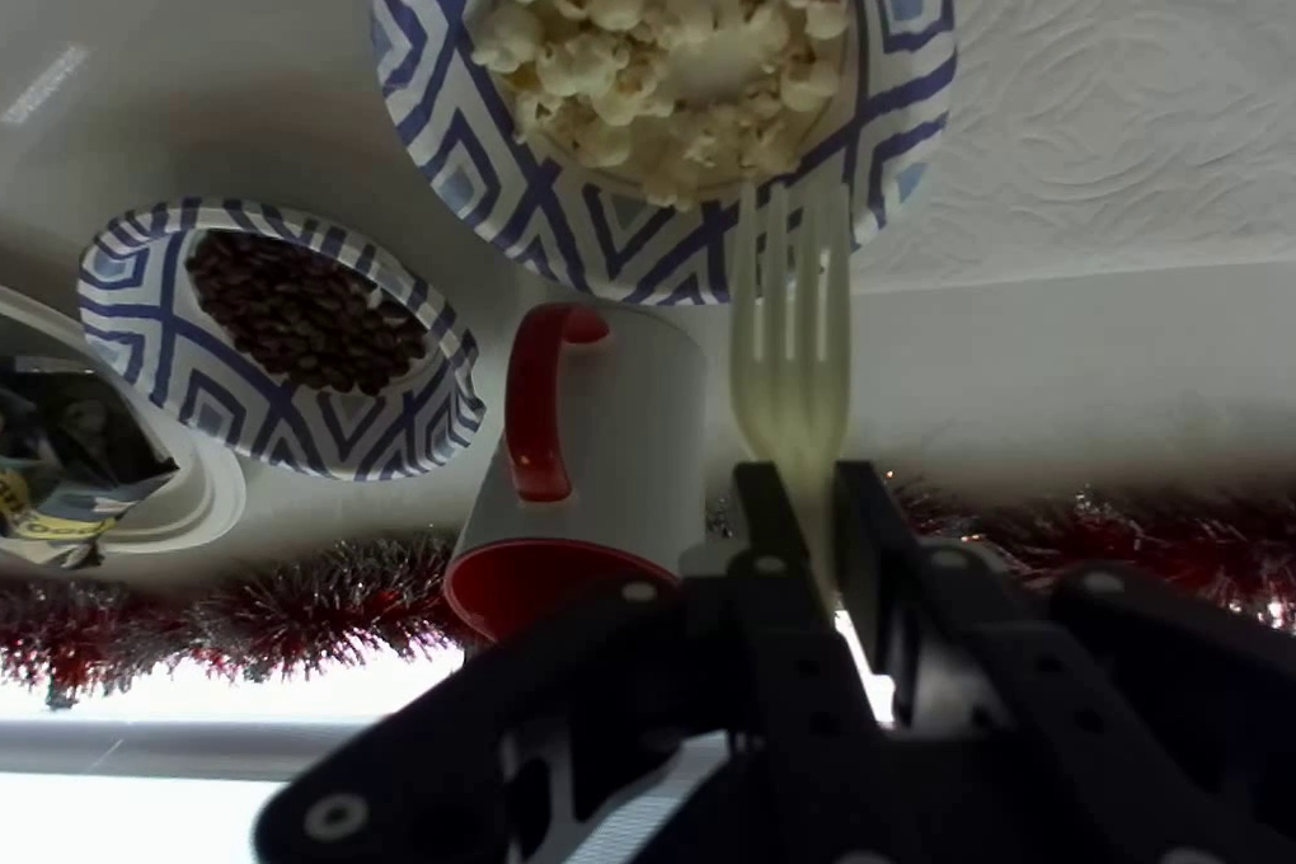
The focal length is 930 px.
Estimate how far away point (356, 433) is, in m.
0.400
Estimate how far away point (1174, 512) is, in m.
0.396
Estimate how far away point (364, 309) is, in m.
0.362
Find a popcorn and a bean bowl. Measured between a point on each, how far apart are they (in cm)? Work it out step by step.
Popcorn: at (600, 64), depth ≈ 25.3 cm
Bean bowl: at (219, 388), depth ≈ 38.9 cm
Offset in the image plane ≈ 18.5 cm
Depth offset = 38.9 − 25.3 = 13.6 cm
Distance = √(offset in the image plane² + depth offset²) = √(18.5² + 13.6²) = 23.0 cm
